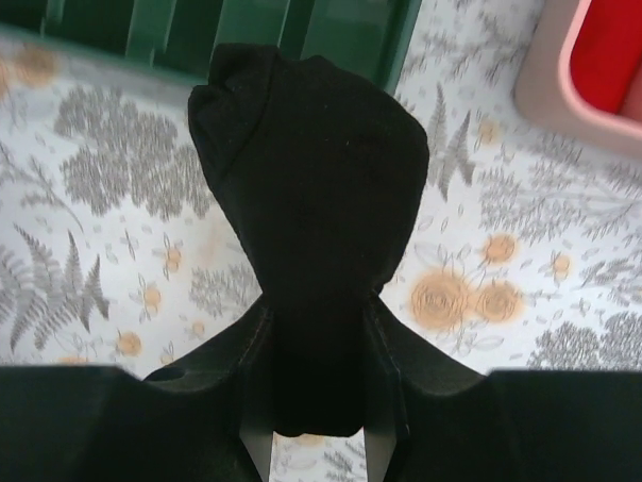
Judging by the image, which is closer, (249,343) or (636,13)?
(249,343)

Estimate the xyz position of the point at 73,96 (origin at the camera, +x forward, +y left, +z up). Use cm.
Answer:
(29.6, 17.6, 10.3)

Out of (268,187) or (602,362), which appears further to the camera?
(602,362)

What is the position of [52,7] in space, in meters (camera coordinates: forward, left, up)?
(0.254, 0.164, 0.142)

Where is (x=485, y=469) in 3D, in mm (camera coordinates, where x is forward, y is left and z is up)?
(35, -14, -20)

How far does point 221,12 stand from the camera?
27.6 centimetres

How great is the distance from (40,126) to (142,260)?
0.120m

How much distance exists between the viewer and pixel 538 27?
25.9cm

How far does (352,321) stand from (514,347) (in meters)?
0.231

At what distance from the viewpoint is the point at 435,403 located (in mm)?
44

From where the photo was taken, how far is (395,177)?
0.118 m

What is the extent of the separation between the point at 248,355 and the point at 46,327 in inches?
12.36

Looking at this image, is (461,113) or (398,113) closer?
(398,113)

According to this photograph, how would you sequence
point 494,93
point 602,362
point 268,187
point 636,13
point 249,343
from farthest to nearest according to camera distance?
point 602,362
point 494,93
point 636,13
point 268,187
point 249,343

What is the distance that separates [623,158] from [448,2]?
0.516ft

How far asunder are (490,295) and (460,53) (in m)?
0.167

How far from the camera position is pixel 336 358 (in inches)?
4.73

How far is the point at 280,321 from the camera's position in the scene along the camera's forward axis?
11.5 centimetres

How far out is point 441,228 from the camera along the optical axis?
292 millimetres

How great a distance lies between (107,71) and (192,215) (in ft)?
0.379

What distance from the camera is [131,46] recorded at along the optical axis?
279 millimetres

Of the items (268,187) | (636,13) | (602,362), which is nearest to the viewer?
(268,187)

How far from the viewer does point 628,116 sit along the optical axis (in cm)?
22.6
